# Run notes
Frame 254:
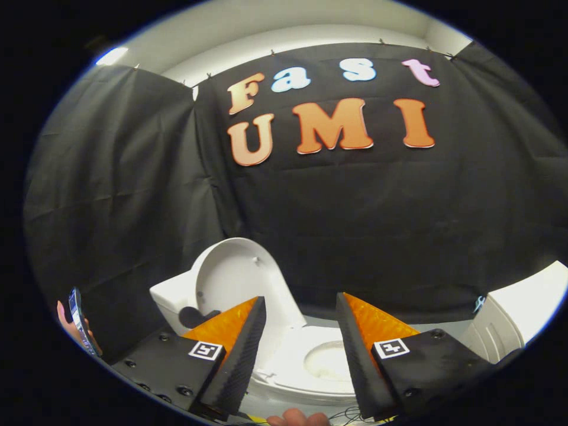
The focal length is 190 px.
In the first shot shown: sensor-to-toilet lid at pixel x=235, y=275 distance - 527 mm
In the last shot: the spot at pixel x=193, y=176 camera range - 1250 mm
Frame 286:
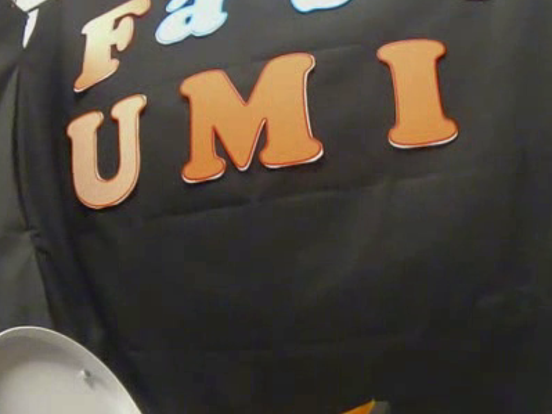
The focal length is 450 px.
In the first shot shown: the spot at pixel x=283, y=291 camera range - 670 mm
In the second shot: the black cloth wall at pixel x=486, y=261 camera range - 1047 mm
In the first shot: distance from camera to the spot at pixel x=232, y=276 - 512 mm
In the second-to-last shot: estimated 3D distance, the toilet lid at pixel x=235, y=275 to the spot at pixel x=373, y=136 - 989 mm
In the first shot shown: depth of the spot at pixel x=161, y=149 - 1013 mm
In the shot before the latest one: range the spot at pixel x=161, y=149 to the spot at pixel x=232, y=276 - 1100 mm
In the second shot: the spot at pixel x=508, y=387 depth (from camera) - 1008 mm
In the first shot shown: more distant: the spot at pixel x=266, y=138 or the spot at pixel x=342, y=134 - the spot at pixel x=266, y=138
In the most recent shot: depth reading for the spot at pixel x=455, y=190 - 1083 mm
